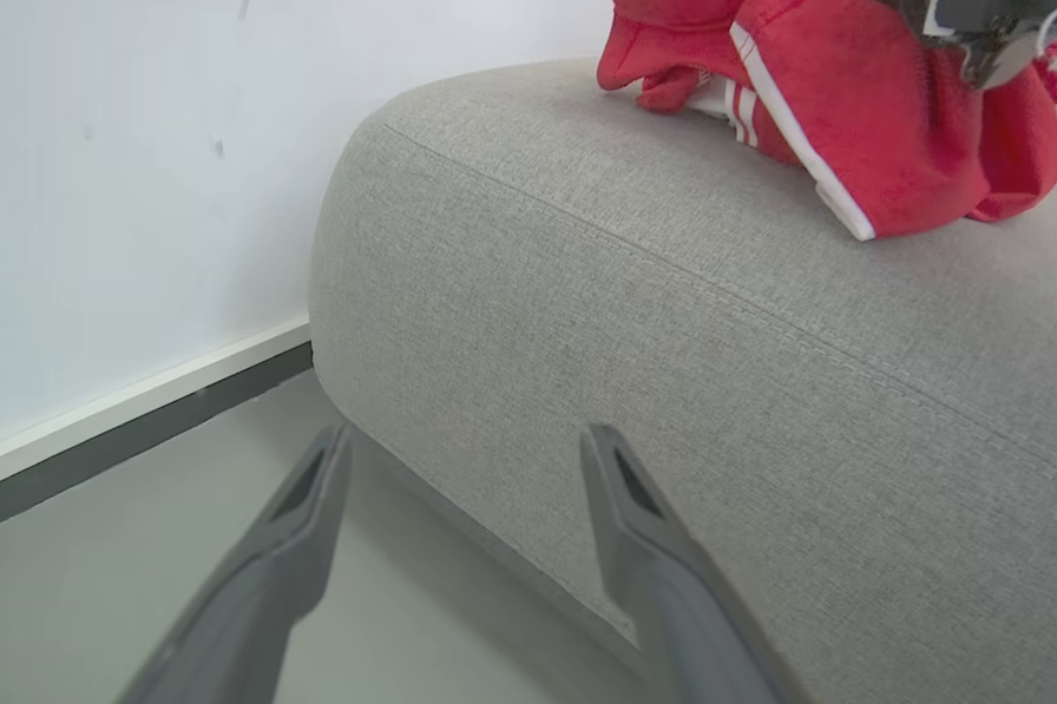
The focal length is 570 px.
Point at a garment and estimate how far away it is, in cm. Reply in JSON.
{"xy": [926, 151], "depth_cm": 25.2}
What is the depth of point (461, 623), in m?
0.46
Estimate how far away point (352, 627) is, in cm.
44.3
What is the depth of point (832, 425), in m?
0.24
